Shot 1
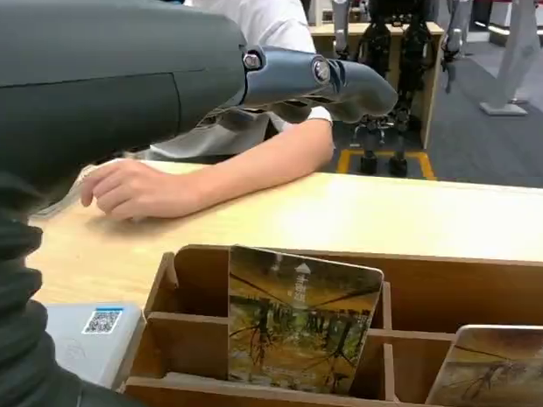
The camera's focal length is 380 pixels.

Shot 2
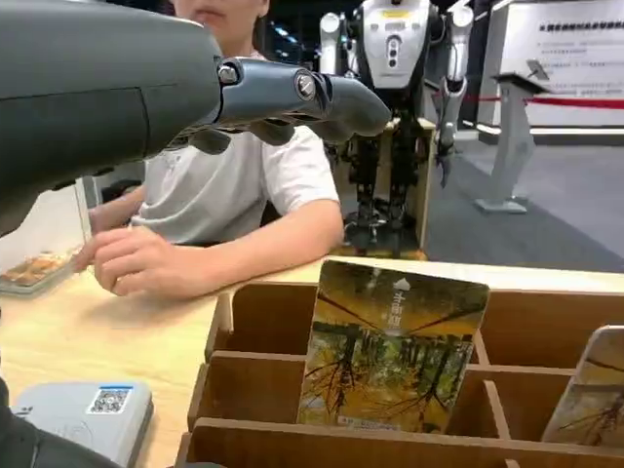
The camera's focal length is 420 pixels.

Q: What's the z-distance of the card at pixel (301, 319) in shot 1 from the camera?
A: I'd estimate 14.1 cm.
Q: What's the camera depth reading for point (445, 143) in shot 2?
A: I'd estimate 197.9 cm.
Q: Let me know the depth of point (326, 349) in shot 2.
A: Looks like 14.6 cm.
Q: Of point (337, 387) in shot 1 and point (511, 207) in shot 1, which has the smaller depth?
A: It looks like point (337, 387) in shot 1 is nearer.
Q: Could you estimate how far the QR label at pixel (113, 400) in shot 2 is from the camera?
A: It's 25.1 cm away.
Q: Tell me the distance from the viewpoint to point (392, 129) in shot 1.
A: Maybe 235.1 cm.
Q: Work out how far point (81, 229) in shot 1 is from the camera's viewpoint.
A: About 45.4 cm.
